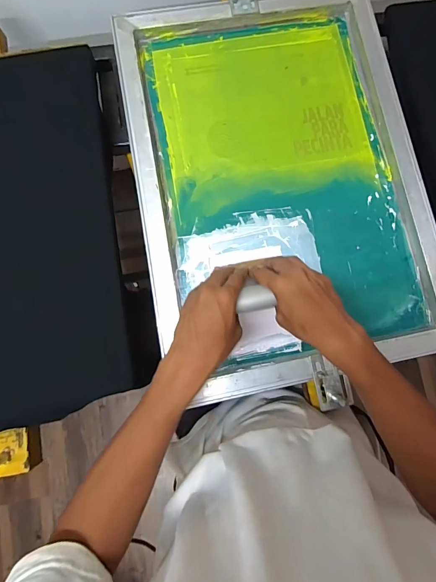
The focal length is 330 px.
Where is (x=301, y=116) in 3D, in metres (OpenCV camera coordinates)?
(0.150, -0.315, 0.550)

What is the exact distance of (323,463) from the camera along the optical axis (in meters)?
0.369

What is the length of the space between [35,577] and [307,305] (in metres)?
0.321

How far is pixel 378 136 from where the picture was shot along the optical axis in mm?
538

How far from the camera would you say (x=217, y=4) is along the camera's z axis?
1.825 feet

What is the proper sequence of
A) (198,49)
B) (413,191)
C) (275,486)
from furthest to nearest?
1. (198,49)
2. (413,191)
3. (275,486)

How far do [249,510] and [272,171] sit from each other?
466 mm

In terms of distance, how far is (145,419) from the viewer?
0.349 m

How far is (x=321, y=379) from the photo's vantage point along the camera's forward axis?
19.62 inches

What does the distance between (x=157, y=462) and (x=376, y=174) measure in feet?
1.756

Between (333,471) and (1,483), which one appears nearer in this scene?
(333,471)

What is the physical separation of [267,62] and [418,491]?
0.668 meters

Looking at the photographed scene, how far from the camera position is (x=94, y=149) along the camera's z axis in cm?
55.2

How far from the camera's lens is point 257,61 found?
557 millimetres

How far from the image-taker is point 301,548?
25.8 cm

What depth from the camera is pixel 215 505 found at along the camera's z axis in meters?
0.368

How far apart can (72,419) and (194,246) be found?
44.77 inches

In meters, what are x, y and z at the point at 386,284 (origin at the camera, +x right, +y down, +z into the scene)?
(0.280, -0.014, 0.528)

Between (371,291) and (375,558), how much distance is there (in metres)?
0.373

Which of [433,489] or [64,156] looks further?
[64,156]

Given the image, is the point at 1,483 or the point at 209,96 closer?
the point at 209,96

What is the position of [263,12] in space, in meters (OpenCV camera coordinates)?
(0.084, -0.512, 0.549)

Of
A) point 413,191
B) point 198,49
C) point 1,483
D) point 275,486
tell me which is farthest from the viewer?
point 1,483
